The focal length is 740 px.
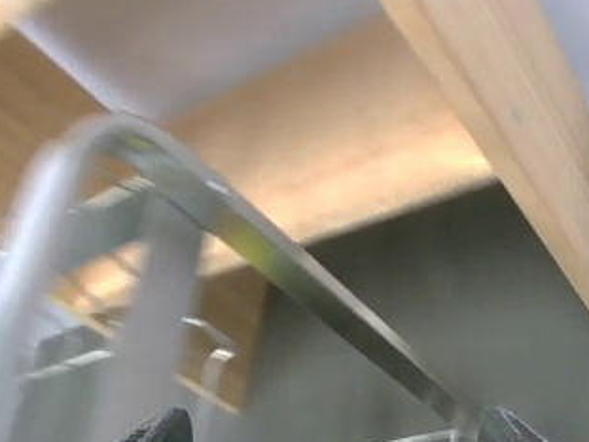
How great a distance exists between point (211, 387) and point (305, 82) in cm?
30.9

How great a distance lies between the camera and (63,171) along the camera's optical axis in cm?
23.9

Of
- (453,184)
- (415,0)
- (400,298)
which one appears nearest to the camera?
(415,0)

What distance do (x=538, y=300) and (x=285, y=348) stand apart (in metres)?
0.273

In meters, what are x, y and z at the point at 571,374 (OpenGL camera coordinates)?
(0.210, -0.115, -0.539)

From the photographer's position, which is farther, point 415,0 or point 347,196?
point 347,196

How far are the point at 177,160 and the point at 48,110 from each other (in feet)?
1.371

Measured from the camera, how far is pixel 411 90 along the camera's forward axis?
1.650 feet

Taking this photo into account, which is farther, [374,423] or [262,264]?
[374,423]

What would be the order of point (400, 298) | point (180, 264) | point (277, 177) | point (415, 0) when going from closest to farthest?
point (180, 264), point (415, 0), point (277, 177), point (400, 298)

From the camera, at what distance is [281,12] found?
647 mm

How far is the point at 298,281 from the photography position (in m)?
0.334

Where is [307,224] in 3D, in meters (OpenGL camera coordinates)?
(0.009, -0.003, -0.492)

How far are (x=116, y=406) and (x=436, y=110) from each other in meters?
0.303

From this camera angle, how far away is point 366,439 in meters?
0.624

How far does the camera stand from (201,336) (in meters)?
0.730

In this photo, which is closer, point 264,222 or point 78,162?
point 78,162

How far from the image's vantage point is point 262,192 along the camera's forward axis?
544mm

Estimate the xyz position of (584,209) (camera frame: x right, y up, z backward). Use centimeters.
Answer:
(20.6, 0.9, -51.8)

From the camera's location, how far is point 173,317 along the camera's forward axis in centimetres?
27.8

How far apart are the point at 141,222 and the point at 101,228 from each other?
2.2cm

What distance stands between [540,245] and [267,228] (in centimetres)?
38.8

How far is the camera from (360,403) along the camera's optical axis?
0.652 m
